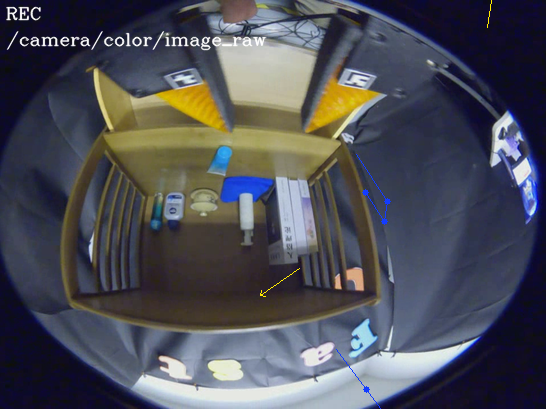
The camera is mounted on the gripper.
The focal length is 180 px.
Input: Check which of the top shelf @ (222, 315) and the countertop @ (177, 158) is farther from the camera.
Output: The countertop
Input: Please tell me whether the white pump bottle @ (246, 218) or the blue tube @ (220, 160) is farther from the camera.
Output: The white pump bottle
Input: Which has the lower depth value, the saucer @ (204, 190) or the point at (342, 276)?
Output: The point at (342, 276)
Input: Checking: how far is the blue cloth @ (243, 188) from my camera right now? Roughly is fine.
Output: Around 53cm
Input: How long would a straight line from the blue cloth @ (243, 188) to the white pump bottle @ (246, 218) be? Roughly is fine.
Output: Around 11cm
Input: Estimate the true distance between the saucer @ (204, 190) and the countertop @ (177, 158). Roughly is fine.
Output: Around 17cm
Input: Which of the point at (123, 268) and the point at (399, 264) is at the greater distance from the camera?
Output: The point at (399, 264)
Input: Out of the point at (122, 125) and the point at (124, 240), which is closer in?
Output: The point at (122, 125)
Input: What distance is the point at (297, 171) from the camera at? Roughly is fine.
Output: Around 49cm
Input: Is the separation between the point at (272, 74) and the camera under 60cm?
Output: Yes
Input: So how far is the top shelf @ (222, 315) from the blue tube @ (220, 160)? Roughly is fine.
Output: Around 36cm
